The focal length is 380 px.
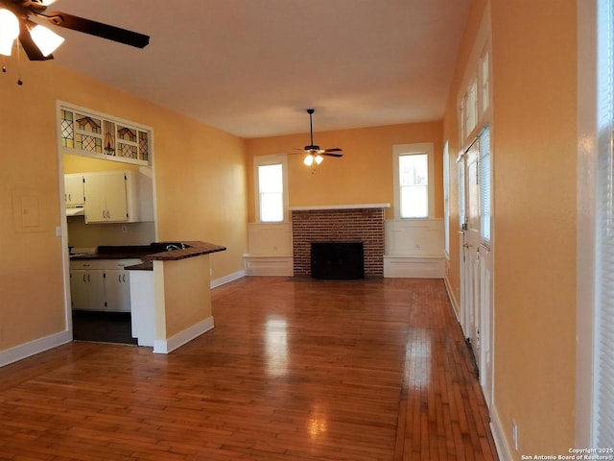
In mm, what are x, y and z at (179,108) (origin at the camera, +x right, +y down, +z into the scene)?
(-2047, -1969, 6094)

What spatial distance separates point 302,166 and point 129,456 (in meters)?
6.94

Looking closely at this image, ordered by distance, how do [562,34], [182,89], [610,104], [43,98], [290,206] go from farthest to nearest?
[290,206] > [182,89] > [43,98] > [562,34] > [610,104]

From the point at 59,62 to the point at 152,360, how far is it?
3423mm

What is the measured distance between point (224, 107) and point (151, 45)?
2263mm

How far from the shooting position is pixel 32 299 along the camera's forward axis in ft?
12.9

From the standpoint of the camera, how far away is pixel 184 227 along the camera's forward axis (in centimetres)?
648

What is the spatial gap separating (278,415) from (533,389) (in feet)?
5.41

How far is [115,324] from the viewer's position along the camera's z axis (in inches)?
198

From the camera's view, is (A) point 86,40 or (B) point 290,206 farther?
(B) point 290,206

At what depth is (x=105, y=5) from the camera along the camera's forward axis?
316 cm

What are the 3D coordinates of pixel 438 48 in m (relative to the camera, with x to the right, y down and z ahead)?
(1.46, -2.01, 4.18)

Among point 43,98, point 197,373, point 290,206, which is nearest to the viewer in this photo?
point 197,373

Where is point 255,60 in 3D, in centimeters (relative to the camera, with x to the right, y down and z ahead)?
(-59, -195, 436)

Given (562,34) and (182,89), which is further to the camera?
(182,89)

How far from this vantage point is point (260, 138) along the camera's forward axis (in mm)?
8680

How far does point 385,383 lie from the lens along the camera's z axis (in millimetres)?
2971

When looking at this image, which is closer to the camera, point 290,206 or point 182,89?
point 182,89

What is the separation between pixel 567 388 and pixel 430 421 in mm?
1493

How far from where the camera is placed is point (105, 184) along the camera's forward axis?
5.66 m

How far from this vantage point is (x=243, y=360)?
355 cm

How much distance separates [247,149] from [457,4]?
20.0ft

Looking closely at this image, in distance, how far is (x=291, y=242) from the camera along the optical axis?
28.1 feet
